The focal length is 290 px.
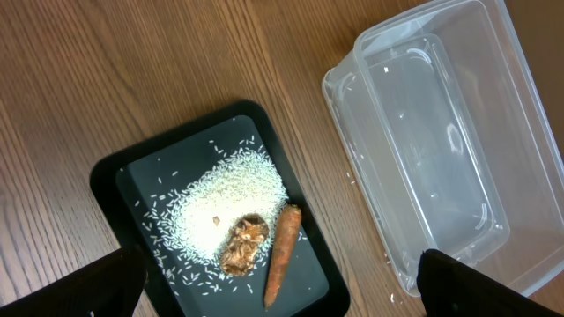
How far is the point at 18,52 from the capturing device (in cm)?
28.9

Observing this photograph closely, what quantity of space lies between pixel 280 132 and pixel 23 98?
271 mm

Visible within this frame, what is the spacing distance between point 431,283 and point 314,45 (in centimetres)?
33.2

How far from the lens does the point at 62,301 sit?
6.1cm

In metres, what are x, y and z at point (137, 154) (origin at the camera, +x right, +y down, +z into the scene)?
(-0.160, -0.006, 0.311)

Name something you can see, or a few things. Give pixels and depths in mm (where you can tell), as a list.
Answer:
- carrot [282, 251]: 326 mm
- black tray [172, 136]: 317 mm
- bench [107, 71]: 308 mm
- clear tub [431, 132]

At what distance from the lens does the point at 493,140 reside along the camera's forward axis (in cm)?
37.7

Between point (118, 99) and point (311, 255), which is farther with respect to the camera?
point (311, 255)

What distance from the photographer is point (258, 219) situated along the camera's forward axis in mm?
334

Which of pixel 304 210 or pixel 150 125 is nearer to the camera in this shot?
pixel 150 125

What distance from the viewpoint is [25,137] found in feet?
0.95

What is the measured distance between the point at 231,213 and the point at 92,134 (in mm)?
171

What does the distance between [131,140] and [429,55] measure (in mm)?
398

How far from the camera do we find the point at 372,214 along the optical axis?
0.37 meters

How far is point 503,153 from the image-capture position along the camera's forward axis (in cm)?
37.2

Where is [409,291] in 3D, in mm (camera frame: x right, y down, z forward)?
(171, 180, 386)

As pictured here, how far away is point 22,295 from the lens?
287 millimetres
